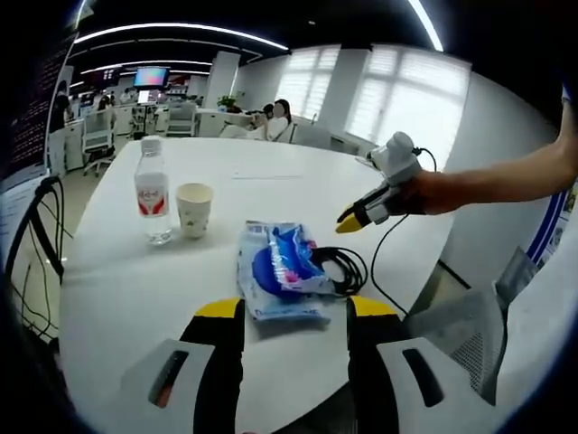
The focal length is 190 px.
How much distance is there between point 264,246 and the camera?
0.334m

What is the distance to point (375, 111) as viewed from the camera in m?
2.448

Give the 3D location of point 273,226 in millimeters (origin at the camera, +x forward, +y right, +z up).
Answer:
(342, -39, -19)

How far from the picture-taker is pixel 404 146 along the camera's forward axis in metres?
0.244

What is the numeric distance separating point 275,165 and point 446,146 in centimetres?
230.5

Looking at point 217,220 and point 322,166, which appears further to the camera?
point 322,166

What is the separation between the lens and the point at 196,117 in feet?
8.325

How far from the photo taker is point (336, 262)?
1.190ft

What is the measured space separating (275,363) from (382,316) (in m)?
0.172

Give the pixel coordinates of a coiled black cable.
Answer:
[343, 269]

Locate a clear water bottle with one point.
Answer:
(152, 191)

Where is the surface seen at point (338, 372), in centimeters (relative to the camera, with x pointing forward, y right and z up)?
(17.7, 5.4, -19.7)

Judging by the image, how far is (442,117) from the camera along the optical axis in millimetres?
1667

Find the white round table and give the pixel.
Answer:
[117,280]

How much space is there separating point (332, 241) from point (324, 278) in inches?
6.89

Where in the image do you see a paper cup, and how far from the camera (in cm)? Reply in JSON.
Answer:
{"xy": [193, 209], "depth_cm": 27.4}

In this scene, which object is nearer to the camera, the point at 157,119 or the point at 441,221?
the point at 441,221

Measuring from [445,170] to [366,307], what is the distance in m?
2.563

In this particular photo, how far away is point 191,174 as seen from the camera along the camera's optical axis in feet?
1.727

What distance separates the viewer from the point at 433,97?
5.546ft

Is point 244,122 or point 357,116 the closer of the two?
point 357,116
